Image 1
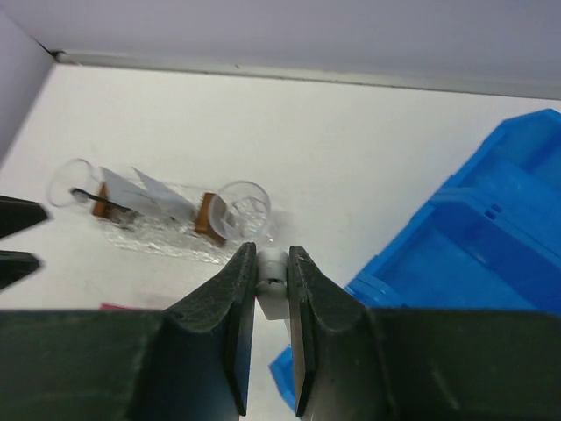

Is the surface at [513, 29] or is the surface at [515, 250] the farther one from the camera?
the surface at [513, 29]
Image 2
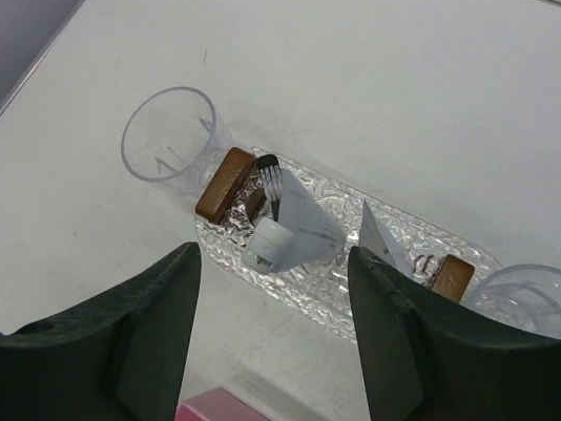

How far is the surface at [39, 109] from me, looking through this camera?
474 millimetres
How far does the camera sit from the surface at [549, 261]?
323 millimetres
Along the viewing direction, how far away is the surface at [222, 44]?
441 millimetres
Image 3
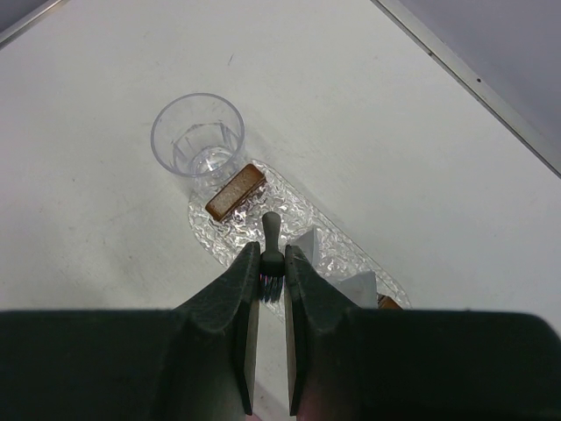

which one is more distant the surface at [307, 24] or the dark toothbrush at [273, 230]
the surface at [307, 24]
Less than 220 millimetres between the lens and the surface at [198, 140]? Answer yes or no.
no
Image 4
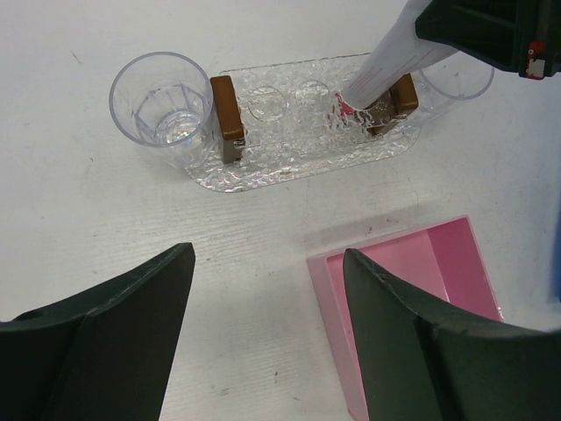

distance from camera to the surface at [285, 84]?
341 millimetres
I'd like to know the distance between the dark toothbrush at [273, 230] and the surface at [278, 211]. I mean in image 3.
251 millimetres
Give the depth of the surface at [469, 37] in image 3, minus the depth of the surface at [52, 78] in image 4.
59 millimetres
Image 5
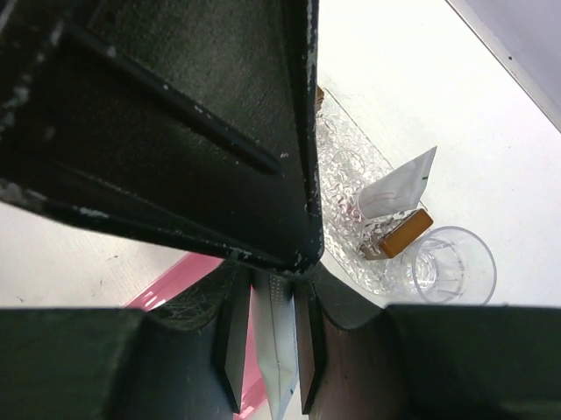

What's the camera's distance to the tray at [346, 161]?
424 millimetres
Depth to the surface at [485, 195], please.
436 millimetres
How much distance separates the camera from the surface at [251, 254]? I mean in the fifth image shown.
83 millimetres
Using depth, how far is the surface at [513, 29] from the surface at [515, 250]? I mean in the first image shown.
323 millimetres
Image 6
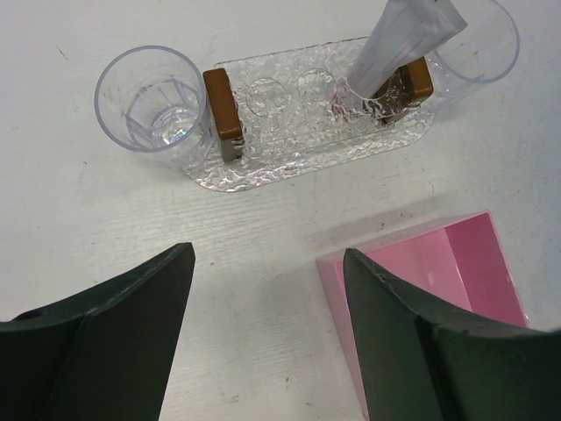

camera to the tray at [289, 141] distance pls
353 millimetres
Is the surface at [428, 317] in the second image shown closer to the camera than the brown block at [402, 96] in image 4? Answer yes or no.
yes
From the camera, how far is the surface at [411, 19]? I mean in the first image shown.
505 millimetres
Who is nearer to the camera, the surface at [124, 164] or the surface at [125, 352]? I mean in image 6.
the surface at [125, 352]
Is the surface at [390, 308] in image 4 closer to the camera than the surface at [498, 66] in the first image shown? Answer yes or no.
yes
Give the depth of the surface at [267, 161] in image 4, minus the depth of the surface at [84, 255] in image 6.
51 millimetres
